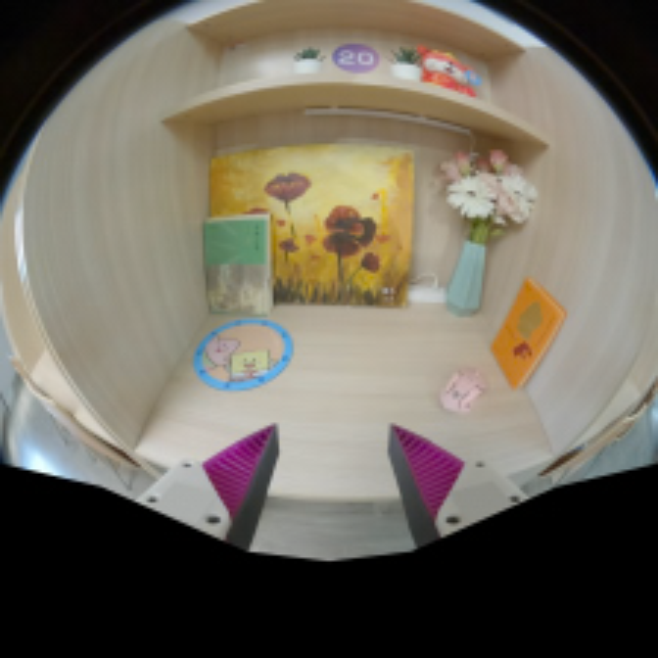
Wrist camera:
> Estimate the distance that separates the desk at (339, 383) and point (277, 295). [cm] Leave out the unit.
30.3
> Which lies at the greater depth: the vase at (471, 271) or the desk at (339, 383)?
vase
> Who's closer to the camera, point (277, 295) or point (136, 286)?
point (136, 286)
> Find the distance between the vase at (471, 271) and point (497, 351). [cm] Leave out the unit.
19.4
> Give the 3D distance separating point (198, 486) and point (204, 383). [cm] Leave out the unit.
41.4
